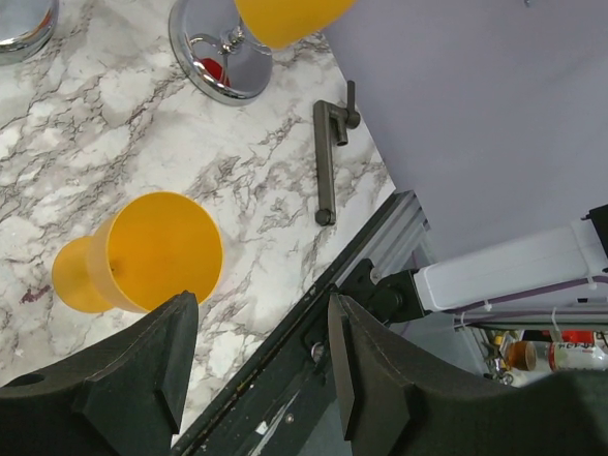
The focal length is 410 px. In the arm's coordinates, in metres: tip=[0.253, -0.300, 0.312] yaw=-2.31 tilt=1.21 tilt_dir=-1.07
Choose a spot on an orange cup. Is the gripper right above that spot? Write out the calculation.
Orange cup: pixel (158, 250)
Where the gripper would land: (60, 324)
Gap right in the picture ≈ 0.044 m
Gap up in the picture ≈ 0.058 m
Picture right, in the arm's axes = (cos(yaw), sin(yaw)) = (cos(-2.31), sin(-2.31)) = (-0.674, -0.739)
Picture up, in the arm's axes = (-sin(yaw), cos(yaw)) = (0.739, -0.674)
Move = gap right × picture right + gap up × picture up = 0.044 × (-0.674, -0.739) + 0.058 × (0.739, -0.674) = (0.013, -0.072) m
New position = tip + move = (0.253, -0.300) + (0.013, -0.072) = (0.266, -0.372) m
Distance to move = √(0.013² + (-0.072)²) = 0.073 m
Lined up (within 0.02 m)? 0.073 ≥ 0.02, so no
